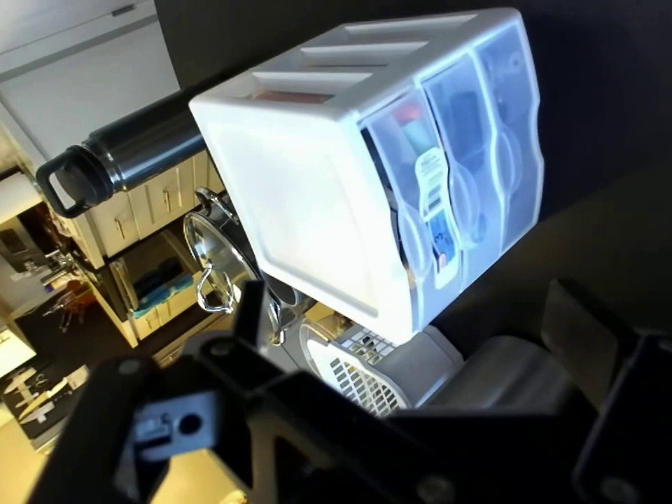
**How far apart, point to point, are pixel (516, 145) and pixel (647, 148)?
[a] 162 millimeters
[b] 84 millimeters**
b

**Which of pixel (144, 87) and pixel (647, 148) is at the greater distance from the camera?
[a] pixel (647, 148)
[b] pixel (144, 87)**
b

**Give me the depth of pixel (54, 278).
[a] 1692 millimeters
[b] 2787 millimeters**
b

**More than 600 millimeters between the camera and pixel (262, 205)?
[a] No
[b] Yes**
a

